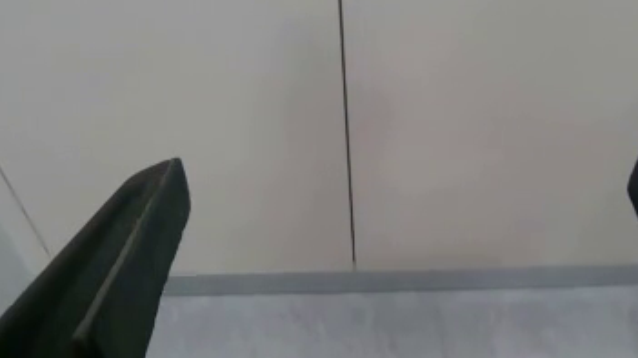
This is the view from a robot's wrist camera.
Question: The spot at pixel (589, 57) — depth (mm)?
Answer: 606 mm

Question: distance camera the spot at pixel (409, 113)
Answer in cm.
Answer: 66.2 cm

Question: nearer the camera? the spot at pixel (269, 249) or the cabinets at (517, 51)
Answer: The cabinets at (517, 51)

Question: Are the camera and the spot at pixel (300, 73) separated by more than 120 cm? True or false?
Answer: False

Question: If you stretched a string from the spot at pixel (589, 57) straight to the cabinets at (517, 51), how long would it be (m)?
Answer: 0.080 m

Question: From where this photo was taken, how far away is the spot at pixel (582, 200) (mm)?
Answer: 749 mm

